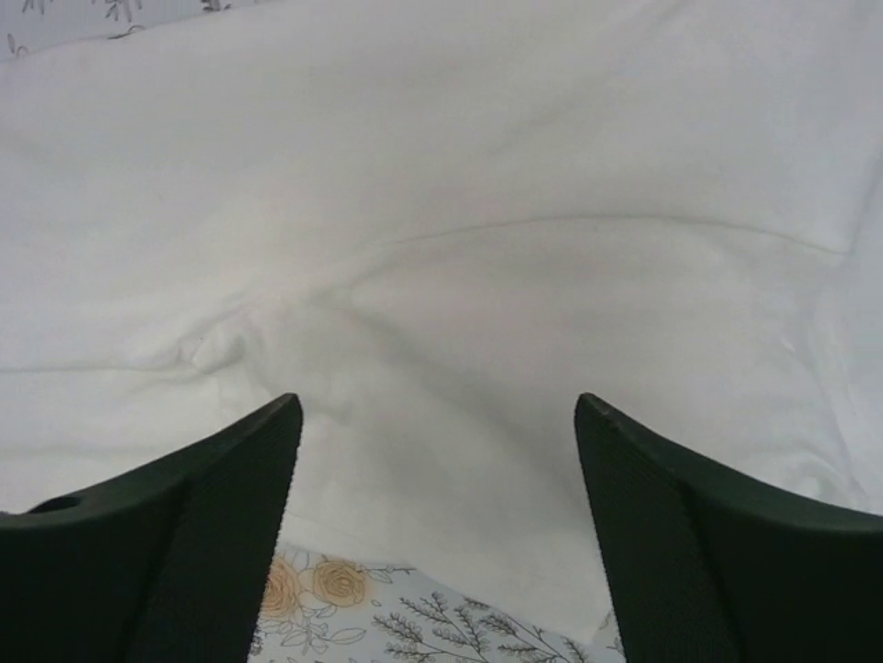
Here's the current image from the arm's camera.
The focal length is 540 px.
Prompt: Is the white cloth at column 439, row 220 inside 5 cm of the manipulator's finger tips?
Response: No.

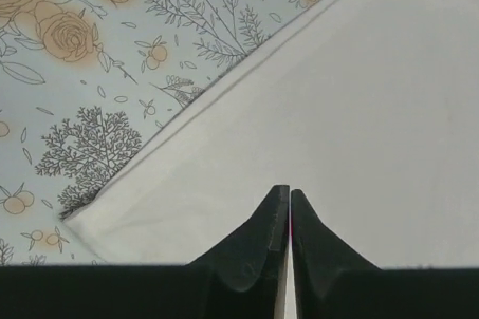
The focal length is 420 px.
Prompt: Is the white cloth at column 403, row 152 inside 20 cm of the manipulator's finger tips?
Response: No.

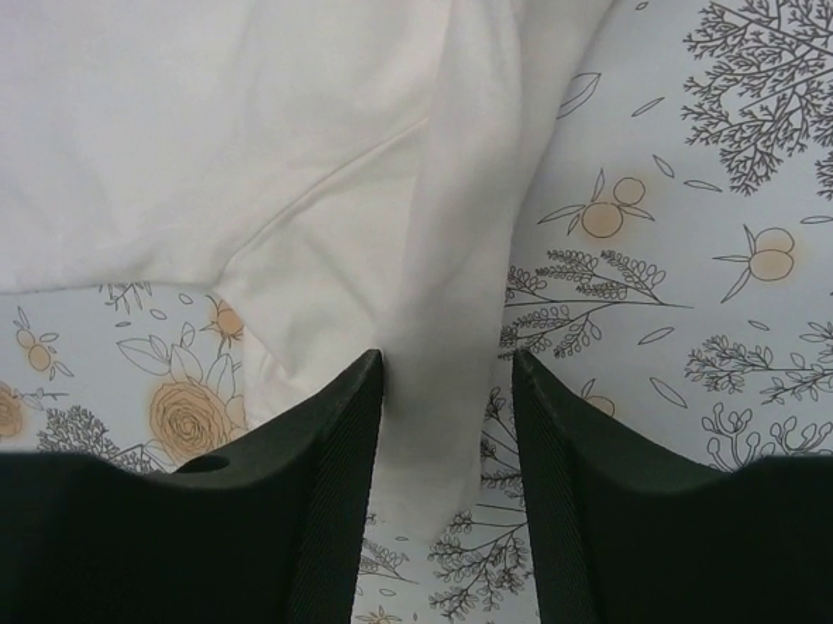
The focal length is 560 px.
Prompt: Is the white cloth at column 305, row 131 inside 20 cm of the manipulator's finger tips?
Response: Yes.

